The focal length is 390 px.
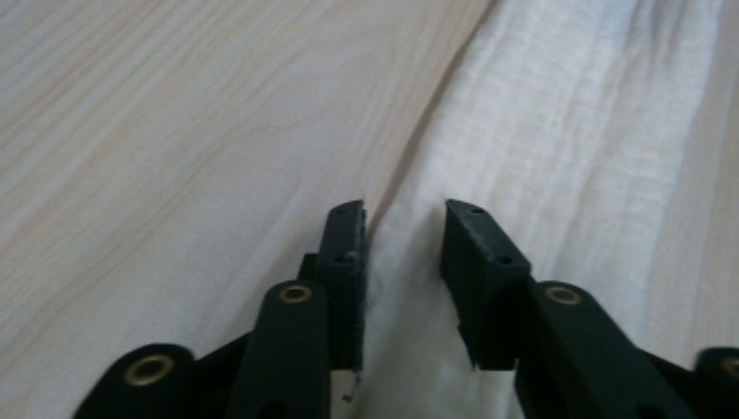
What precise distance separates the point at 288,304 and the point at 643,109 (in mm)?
145

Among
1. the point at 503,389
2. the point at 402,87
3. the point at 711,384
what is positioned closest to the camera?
the point at 711,384

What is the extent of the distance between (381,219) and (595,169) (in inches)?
2.99

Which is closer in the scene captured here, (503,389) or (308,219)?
(503,389)

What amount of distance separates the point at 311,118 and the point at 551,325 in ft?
0.318

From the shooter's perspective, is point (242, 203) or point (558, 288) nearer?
point (558, 288)

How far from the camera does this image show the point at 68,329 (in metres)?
0.102

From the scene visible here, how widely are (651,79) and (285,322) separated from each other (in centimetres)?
15.9

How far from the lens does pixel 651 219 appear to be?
125mm

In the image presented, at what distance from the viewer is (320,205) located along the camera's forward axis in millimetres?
119

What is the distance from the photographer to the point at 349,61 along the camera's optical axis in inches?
5.44

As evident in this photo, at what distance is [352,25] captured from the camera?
0.472ft

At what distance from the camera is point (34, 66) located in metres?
0.129

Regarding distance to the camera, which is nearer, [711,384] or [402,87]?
[711,384]

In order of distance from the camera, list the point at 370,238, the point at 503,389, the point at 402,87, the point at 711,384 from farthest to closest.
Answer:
the point at 402,87 > the point at 370,238 > the point at 503,389 > the point at 711,384

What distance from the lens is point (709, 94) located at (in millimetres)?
145

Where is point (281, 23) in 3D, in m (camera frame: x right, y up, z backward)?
(-0.032, 0.069, -0.142)

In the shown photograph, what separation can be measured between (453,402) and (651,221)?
0.092m

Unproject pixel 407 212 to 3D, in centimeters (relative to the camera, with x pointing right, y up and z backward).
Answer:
(1.0, -0.1, -10.6)

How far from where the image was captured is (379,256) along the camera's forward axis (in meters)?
0.099

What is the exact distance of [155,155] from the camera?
120 mm

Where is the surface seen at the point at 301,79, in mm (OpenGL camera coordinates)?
(-24, 45, -134)

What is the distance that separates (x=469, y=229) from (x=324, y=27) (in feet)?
0.333
